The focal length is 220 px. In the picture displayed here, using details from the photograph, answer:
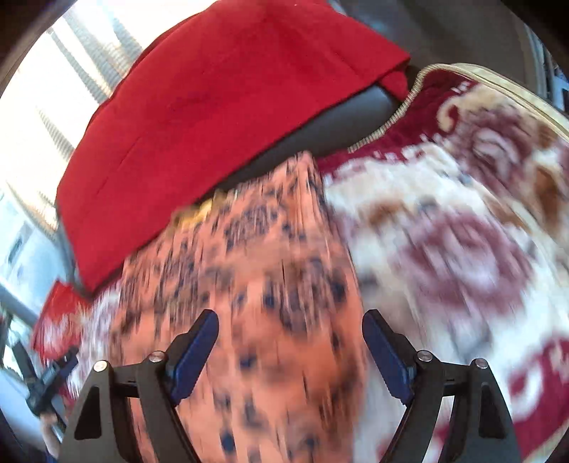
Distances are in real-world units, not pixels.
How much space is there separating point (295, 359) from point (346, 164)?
11.28 inches

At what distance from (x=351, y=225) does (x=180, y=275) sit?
221mm

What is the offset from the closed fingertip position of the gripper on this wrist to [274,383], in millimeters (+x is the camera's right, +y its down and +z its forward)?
(-12, 67, 17)

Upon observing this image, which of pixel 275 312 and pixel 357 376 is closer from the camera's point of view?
pixel 357 376

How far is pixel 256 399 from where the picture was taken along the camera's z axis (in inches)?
5.63

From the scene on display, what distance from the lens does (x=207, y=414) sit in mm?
147

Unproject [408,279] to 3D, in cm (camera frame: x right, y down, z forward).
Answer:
(10.7, 2.7, 17.2)

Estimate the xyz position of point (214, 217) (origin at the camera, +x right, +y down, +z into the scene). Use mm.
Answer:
(-108, -48, 312)

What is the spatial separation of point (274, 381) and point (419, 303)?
0.440 feet

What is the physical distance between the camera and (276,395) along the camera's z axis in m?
0.140

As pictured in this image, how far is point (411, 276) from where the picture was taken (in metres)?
0.172

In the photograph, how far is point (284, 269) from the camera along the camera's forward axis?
20.2cm

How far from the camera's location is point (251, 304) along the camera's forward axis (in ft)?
0.643

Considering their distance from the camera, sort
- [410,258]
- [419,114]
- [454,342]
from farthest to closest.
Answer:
[419,114] → [410,258] → [454,342]

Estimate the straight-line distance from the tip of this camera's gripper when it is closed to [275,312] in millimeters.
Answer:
56

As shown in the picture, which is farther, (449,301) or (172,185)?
(172,185)

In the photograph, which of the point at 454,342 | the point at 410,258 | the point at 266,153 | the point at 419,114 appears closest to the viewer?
the point at 454,342

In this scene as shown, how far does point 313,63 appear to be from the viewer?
1.021 feet

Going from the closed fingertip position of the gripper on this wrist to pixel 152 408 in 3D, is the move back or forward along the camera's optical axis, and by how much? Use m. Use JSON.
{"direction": "back", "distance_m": 0.088}

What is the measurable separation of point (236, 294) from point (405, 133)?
0.353 m

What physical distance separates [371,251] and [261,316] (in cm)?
12.1

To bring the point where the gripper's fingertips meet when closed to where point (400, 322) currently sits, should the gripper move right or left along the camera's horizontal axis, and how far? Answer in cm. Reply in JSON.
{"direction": "right", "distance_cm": 9.1}

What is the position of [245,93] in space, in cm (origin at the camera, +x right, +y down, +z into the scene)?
(-8.5, -31.8, 35.9)

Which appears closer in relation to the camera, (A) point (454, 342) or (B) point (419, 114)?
(A) point (454, 342)

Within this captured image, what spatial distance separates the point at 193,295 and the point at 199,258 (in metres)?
0.054

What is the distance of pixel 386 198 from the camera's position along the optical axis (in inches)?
9.40

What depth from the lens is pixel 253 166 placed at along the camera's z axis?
0.424 metres
